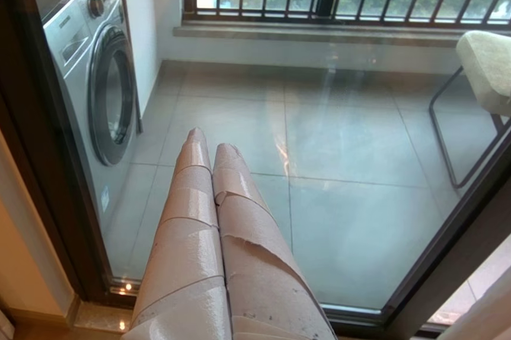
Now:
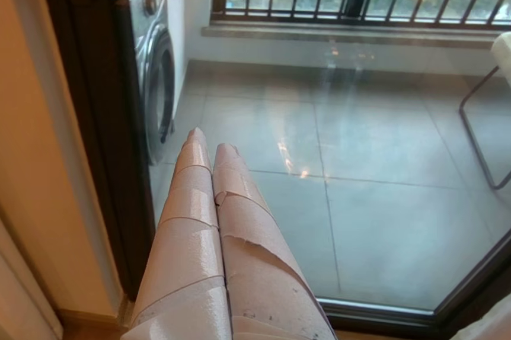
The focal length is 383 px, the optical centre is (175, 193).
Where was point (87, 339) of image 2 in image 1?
[41, 339]
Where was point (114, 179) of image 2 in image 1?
[58, 172]
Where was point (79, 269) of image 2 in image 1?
[25, 266]
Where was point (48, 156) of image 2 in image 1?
out of view
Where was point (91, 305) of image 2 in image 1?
[43, 305]
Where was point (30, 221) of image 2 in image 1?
out of view
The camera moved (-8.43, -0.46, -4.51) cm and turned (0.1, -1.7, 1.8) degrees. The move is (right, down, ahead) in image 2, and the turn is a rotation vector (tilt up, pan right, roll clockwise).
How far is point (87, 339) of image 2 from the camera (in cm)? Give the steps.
Match in image 1: (41, 339)
Lens distortion: small
Corrected for the turn = (41, 339) rotated by (-0.1, 1.7, -1.8) degrees = (58, 342)
Disparity in x = 58 - 87 = -29 px
Pixels from centre = 58 - 175 = -117 px
Depth = (focal length * move right - pixels from centre * move ahead) / disparity = (383 * (-8.43) - (-117) * (-4.51)) / (-29) = (-3228.69 - 527.67) / (-29) = -3756.36 / (-29) = 129.5 cm
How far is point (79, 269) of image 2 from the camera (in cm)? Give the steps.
Match in image 1: (25, 266)
Lens distortion: small
Corrected for the turn = (25, 266) rotated by (-0.1, 1.7, -1.8) degrees = (40, 270)
Disparity in x = 40 - 79 = -39 px
Pixels from centre = 40 - 175 = -135 px
Depth = (focal length * move right - pixels from centre * move ahead) / disparity = (383 * (-8.43) - (-135) * (-4.51)) / (-39) = (-3228.69 - 608.85) / (-39) = -3837.54 / (-39) = 98.4 cm
